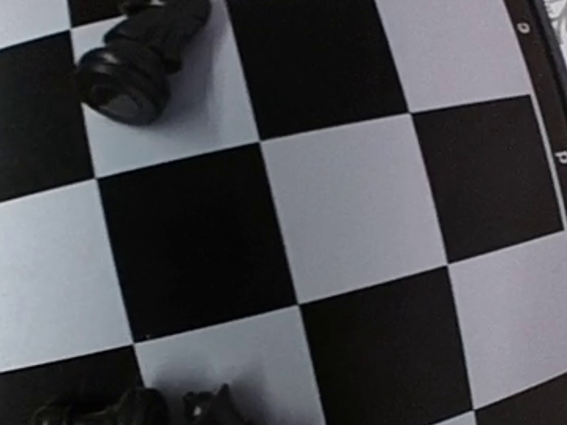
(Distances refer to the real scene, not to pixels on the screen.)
Point <335, 389> and point <354, 10> sit about 8 centimeters from each other.
The depth at point <378, 30> is 11 centimeters.
The straight-line distance between point <378, 30> and point <183, 171> is 5 centimeters.
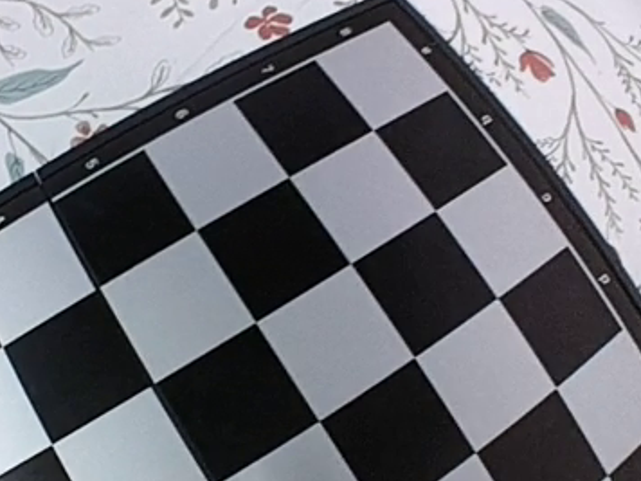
Point <186, 137> and point <501, 96> sit about 12 centimeters from each other.
The depth at point <310, 166> is 18 centimeters.
The straight-line distance between point <481, 155> and point <81, 146> is 12 centimeters.
